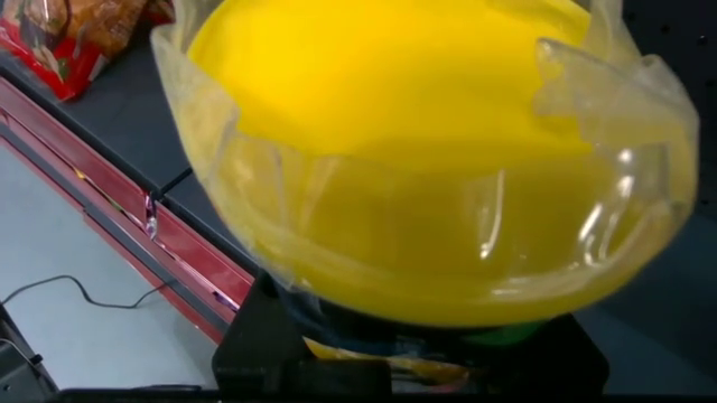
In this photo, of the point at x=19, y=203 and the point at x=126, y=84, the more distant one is the point at x=19, y=203.
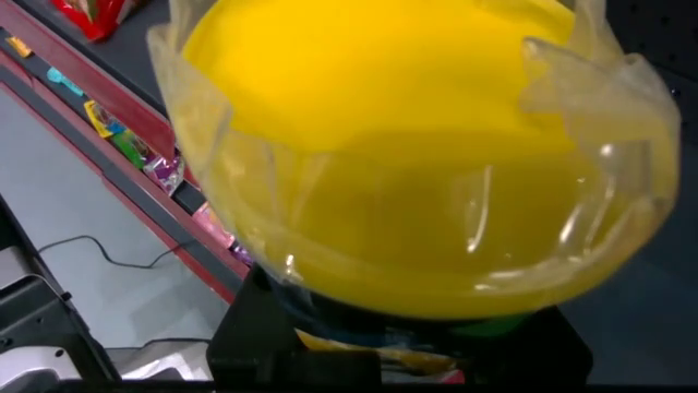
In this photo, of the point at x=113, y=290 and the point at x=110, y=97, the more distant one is the point at x=113, y=290.
